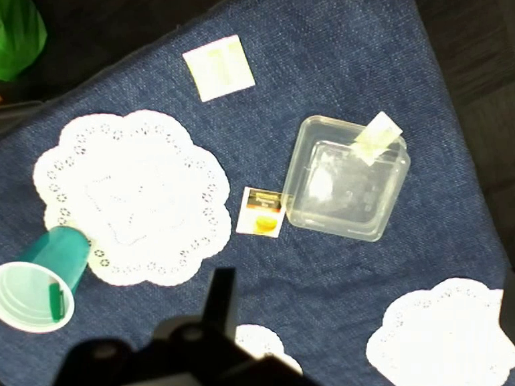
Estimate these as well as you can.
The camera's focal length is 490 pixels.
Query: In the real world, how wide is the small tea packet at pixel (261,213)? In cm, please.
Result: 5.9
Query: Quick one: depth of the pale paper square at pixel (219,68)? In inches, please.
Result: 22.3
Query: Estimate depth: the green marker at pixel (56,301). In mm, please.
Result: 599
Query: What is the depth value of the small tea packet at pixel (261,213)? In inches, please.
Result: 25.6
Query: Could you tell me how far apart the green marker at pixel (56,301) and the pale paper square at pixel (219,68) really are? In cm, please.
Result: 34.2
